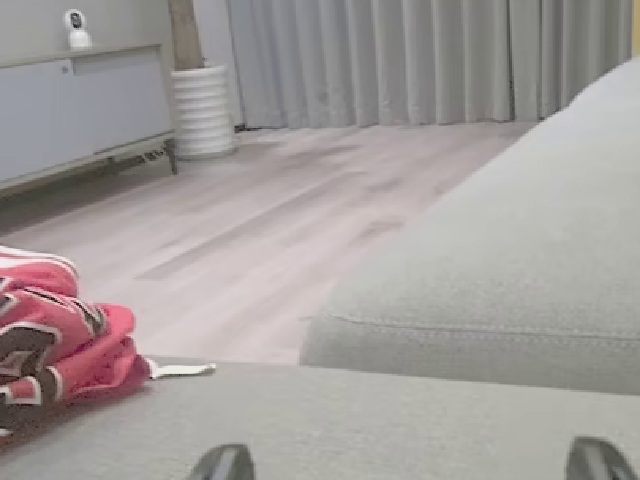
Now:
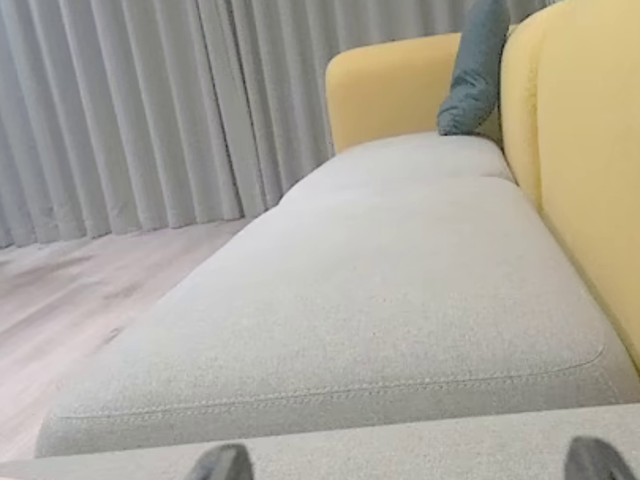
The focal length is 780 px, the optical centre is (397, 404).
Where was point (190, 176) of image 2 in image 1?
[466, 70]
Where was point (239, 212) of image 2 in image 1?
[510, 113]
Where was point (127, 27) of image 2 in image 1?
out of view
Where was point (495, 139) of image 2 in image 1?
out of view
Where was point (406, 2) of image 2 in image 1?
out of view
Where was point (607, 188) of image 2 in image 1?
out of view
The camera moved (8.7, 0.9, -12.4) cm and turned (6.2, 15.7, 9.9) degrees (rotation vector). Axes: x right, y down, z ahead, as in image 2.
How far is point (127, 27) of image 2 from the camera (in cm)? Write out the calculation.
In image 1: out of view, so can't triangulate
Depth ~ 361.0 cm
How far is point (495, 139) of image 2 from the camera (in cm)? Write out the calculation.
In image 1: out of view, so can't triangulate
Depth ~ 245.7 cm
